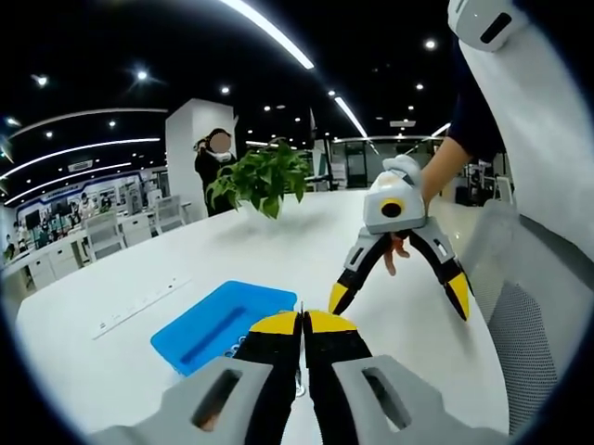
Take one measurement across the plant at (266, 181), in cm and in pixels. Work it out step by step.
Physical size ≈ 31.5 cm
Edge pixels: (231, 204), (302, 159)
Size in the image = √((302 - 231)² + (204 - 159)²) = 84 px
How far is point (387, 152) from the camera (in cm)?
507.5
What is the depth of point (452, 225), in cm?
285.1
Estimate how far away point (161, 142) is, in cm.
384.6
